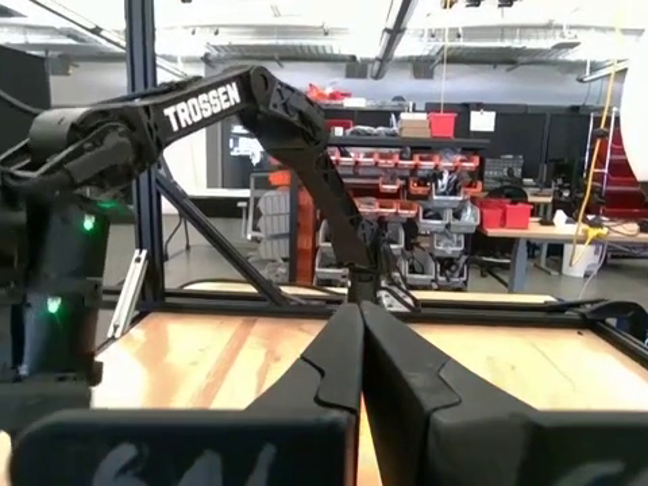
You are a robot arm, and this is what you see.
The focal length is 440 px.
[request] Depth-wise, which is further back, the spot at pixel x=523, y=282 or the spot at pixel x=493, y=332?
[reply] the spot at pixel x=523, y=282
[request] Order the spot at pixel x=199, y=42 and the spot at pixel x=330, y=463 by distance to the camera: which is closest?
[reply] the spot at pixel x=330, y=463
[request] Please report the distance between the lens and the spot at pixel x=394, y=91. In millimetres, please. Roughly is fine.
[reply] 4466 mm
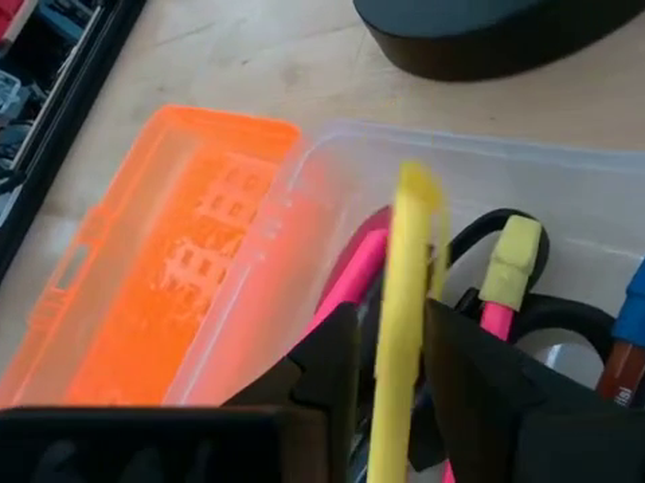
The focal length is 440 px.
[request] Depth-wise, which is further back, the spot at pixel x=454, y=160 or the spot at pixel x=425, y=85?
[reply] the spot at pixel x=425, y=85
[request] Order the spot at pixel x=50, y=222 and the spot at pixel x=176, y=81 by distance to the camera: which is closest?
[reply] the spot at pixel x=176, y=81
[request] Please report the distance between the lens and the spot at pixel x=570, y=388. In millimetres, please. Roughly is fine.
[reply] 61 mm
